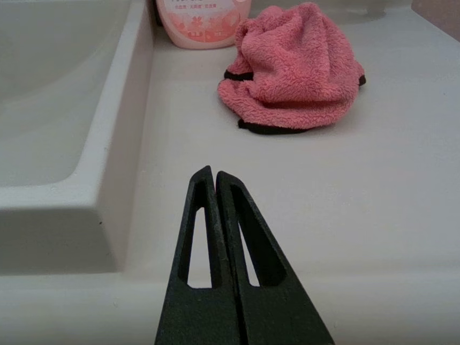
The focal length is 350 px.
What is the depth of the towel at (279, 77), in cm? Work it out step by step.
True size ≈ 12.2 cm
Edge pixels: (227, 108), (347, 38)
Apparent size = √((347 - 227)² + (108 - 38)²) = 139 px
Depth = focal length × true size / apparent size = 350 × 12.2 / 139 = 30.7 cm
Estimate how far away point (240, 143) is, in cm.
29.1
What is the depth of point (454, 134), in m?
0.29
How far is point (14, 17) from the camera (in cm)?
37.8
